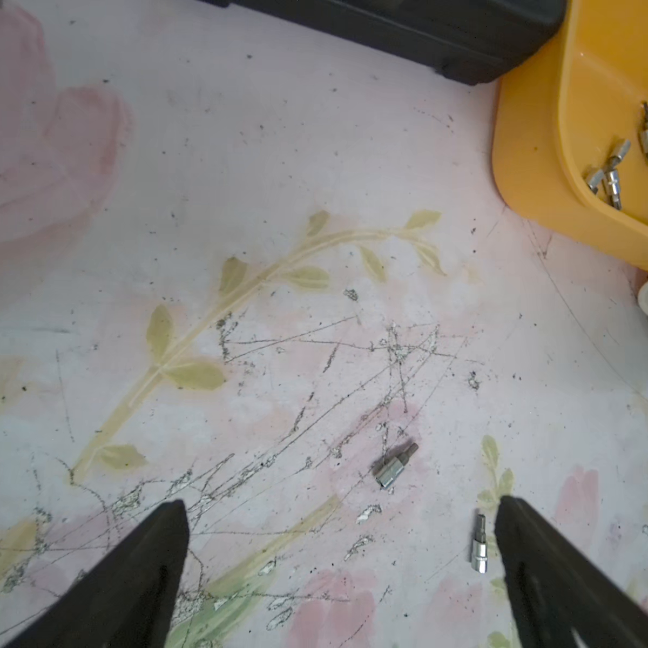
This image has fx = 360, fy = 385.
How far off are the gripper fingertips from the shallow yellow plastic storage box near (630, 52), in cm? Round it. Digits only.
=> 38
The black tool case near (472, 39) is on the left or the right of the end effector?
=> right
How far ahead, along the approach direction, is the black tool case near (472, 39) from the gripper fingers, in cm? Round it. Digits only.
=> 19
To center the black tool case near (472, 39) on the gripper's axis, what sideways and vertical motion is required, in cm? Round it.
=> right: 7, up: 13
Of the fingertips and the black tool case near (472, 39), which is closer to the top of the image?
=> the black tool case near (472, 39)
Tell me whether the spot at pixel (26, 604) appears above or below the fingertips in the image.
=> below
